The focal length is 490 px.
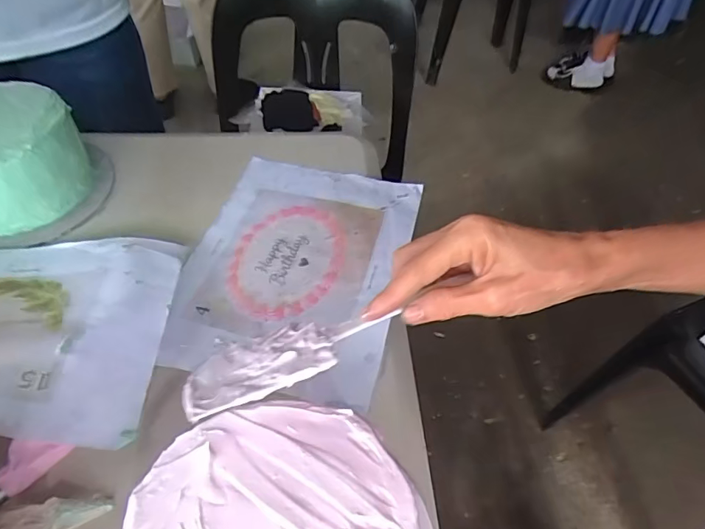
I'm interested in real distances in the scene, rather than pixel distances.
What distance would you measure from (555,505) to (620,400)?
11.38 inches

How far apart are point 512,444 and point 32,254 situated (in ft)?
3.34

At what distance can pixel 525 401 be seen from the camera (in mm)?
1148

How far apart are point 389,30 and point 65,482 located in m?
1.07

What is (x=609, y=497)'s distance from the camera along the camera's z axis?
3.387 feet

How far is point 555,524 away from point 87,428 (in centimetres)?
99.2

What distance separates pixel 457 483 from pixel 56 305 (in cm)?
91.9

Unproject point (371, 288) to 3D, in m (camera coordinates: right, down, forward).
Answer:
(0.017, 0.024, 0.460)

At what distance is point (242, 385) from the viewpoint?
0.850 ft

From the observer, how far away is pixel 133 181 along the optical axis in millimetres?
631

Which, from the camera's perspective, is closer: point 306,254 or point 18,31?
point 306,254

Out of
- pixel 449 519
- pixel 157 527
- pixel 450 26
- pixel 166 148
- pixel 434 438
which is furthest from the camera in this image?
pixel 450 26

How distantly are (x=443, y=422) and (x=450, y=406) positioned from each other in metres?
0.04

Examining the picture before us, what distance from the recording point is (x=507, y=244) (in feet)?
0.92

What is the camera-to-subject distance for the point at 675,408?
3.617 feet

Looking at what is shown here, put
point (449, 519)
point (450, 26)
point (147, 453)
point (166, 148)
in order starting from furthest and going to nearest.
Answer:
point (450, 26) > point (449, 519) > point (166, 148) > point (147, 453)

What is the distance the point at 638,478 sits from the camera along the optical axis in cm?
105.0

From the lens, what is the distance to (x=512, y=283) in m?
0.28

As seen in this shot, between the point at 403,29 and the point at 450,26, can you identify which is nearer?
the point at 403,29

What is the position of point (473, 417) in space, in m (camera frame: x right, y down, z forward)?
(0.280, 0.356, 1.133)

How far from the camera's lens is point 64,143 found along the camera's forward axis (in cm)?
48.9

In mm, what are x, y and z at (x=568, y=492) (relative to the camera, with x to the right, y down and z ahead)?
(462, 489, 1044)

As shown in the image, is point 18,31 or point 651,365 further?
point 651,365
